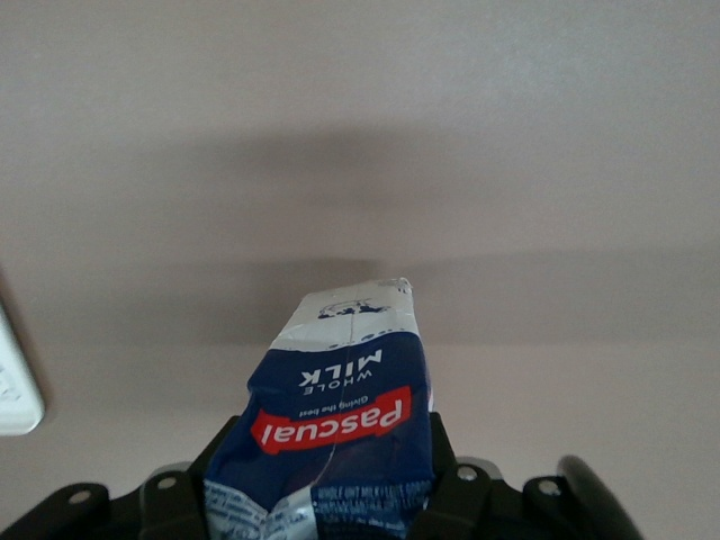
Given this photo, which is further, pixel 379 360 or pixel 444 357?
pixel 444 357

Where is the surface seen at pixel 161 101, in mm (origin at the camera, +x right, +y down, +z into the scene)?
(-160, -135, 343)

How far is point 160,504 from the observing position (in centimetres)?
10.2

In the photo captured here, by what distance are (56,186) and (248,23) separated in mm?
223

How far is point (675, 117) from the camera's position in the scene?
1.003 ft

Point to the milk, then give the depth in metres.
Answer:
(336, 432), 0.137 metres

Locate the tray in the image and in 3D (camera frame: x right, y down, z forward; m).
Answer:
[15,389], at (-0.370, 0.126, 0.460)

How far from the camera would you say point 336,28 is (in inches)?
12.22

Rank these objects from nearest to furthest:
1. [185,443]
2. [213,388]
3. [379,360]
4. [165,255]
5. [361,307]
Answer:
1. [379,360]
2. [361,307]
3. [165,255]
4. [213,388]
5. [185,443]

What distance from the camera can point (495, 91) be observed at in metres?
0.313

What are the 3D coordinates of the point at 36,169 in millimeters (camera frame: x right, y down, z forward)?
(-284, -89, 376)

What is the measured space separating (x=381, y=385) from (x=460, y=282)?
0.222 m

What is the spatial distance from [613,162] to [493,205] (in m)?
0.091

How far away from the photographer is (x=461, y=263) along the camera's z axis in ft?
1.189

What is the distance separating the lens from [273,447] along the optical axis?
0.442ft

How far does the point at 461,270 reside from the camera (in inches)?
14.36

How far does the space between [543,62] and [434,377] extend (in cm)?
27.2

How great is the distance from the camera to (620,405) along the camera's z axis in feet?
1.290

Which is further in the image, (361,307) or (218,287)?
(218,287)
